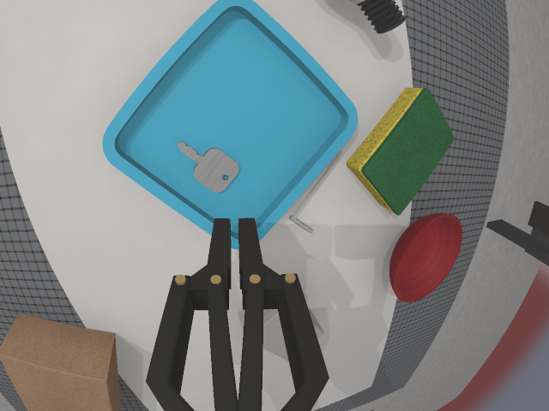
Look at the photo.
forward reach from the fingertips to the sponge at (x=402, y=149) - 5.1 centimeters
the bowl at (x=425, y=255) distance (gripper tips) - 23.4 centimeters
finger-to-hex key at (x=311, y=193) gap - 7.8 centimeters
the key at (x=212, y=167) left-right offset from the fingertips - Left by 1.4 centimeters
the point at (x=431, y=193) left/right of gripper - Right
